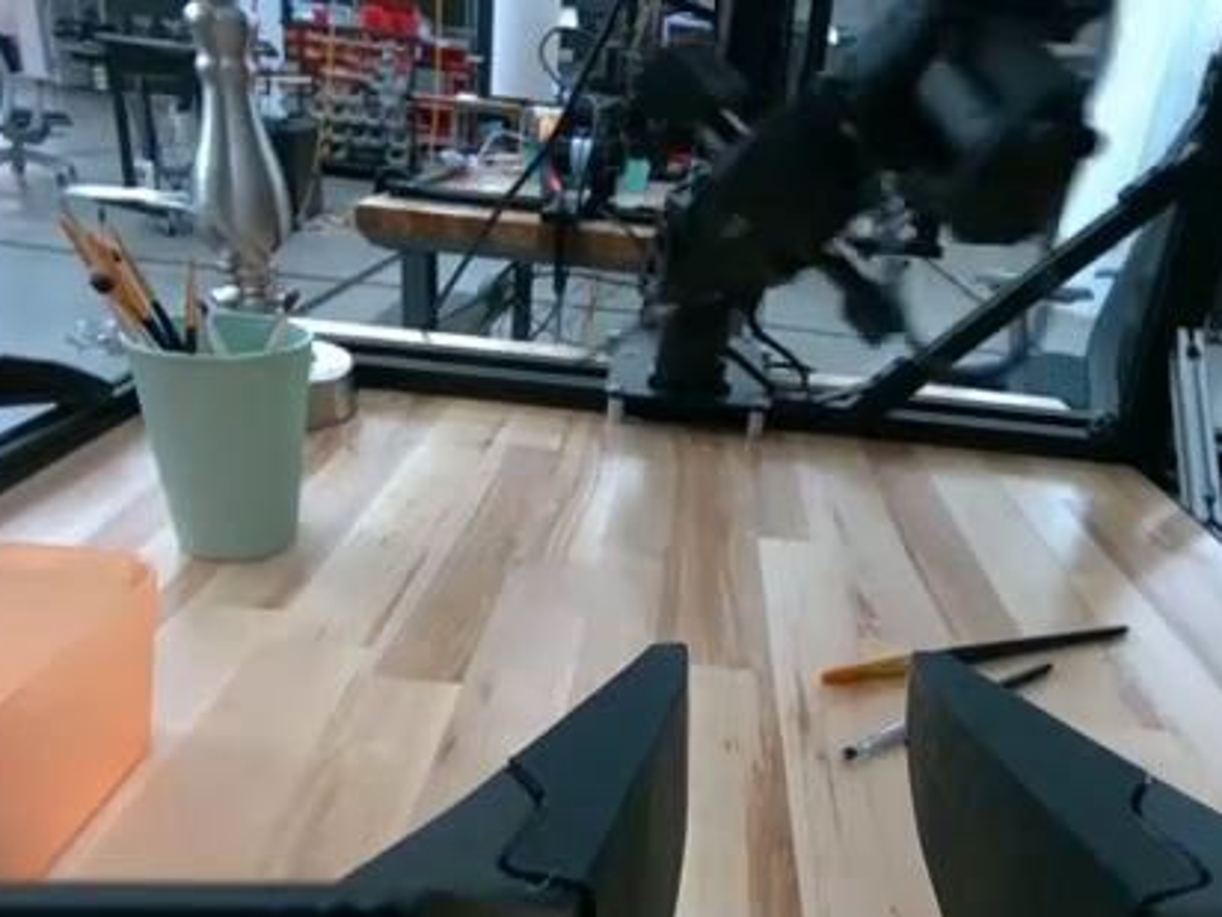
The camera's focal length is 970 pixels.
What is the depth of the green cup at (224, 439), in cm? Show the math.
True span ≈ 6.9 cm
Endpoints: (154, 459), (303, 417)
Span in the image = √((303 - 154)² + (459 - 417)²) = 155 px
Depth = focal length · true span / span in the image = 970 · 6.9 / 155 = 43.2 cm
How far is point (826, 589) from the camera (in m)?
0.524
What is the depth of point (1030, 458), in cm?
77.2
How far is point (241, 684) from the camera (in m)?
0.391
